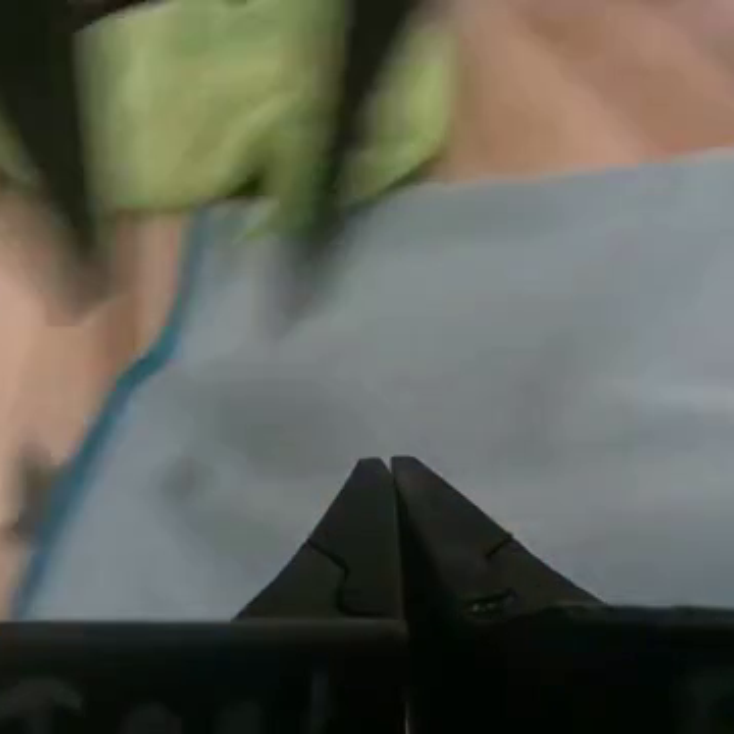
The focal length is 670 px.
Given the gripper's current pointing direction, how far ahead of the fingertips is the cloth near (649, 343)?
Something like 6.7 cm.
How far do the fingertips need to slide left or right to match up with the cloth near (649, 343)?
Around 7.6 cm right.
